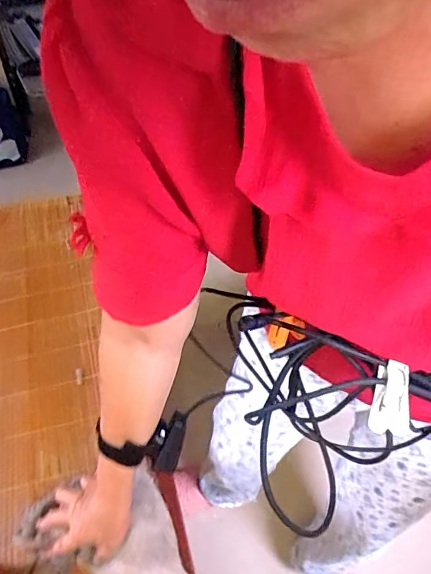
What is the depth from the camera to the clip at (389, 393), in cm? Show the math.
Opposite edges: (391, 359), (394, 436)
Actual size across the view ~ 5.5 cm
Size in the image = sqrt((394 - 391)**2 + (436 - 359)**2) = 77 px
Focal length ~ 450 px
Depth = focal length * actual size / size in the image = 450 * 5.5 / 77 = 32.1 cm
